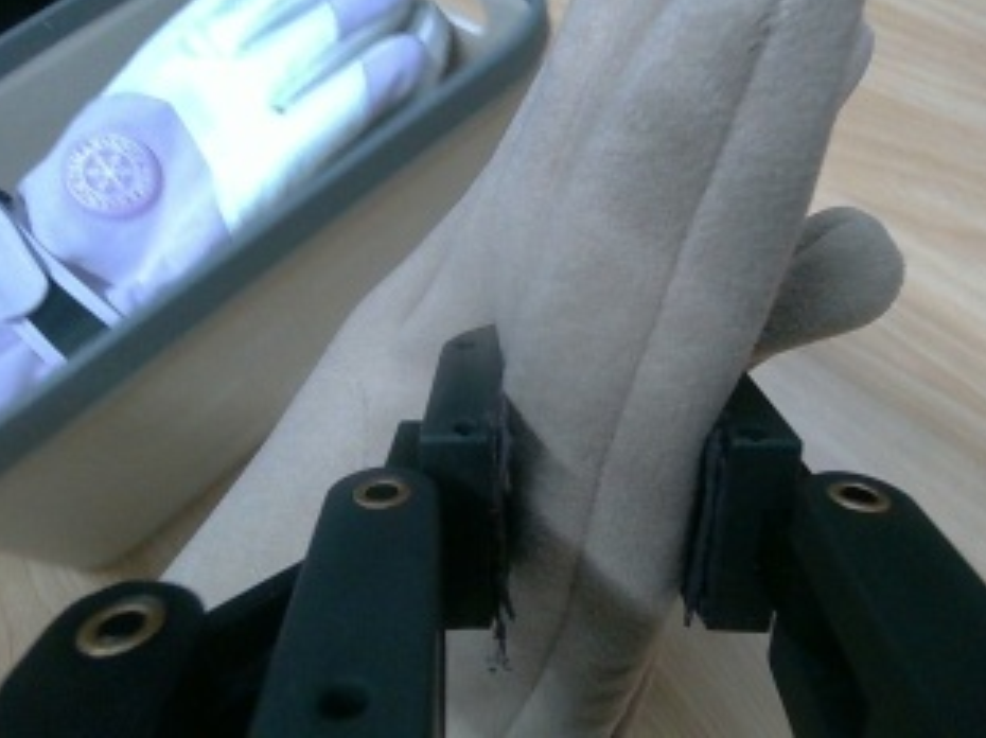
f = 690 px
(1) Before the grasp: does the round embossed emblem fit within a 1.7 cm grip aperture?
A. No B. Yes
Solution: A. No
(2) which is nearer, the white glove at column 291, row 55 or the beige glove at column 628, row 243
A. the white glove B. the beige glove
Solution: B. the beige glove
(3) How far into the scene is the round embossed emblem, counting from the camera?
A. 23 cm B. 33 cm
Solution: A. 23 cm
